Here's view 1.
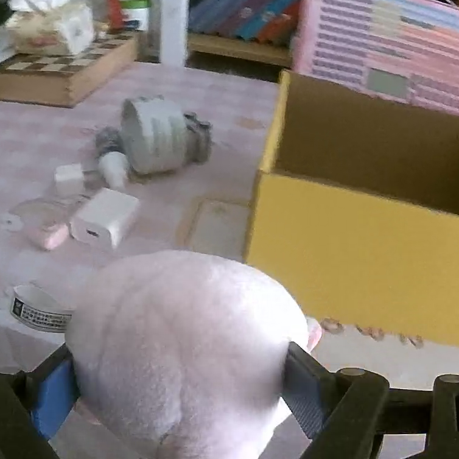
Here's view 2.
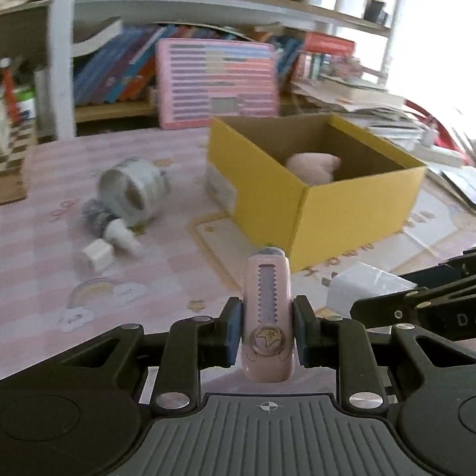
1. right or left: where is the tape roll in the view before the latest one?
left
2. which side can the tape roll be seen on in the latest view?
left
